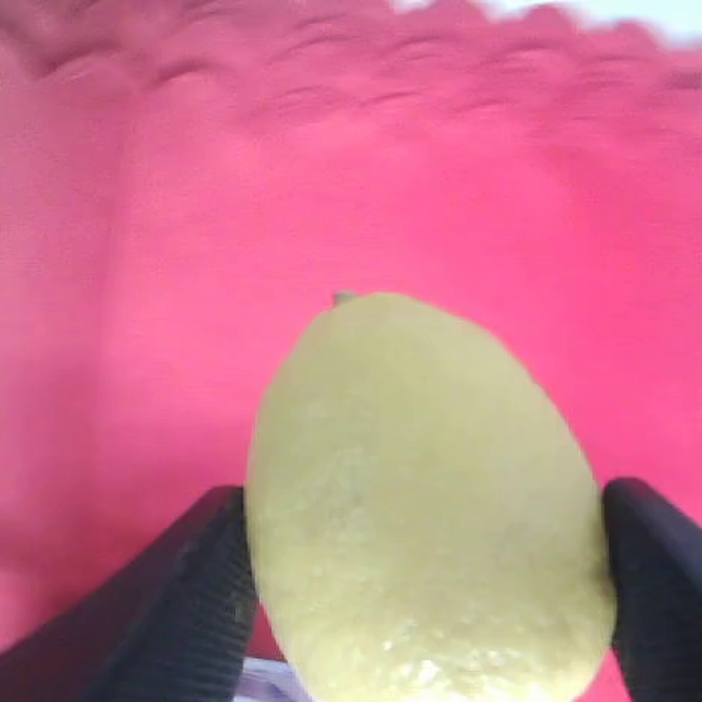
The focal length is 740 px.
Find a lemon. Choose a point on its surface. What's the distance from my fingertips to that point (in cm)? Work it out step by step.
Where the fingertips would meet: at (425, 538), depth: about 12.0 cm
Lemon: at (426, 533), depth: about 10.3 cm
Forward = object depth - fingertip depth = 10.3 - 12.0 = -1.7 cm
Right of the fingertips: about 0.0 cm
Down from the fingertips: about -0.5 cm
Total distance = sqrt(forward^2 + right^2 + down^2) = sqrt((-1.7)^2 + 0.0^2 + (-0.5)^2) = 1.8 cm
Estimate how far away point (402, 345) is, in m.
0.12
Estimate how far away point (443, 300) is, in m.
0.28
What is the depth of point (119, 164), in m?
0.26
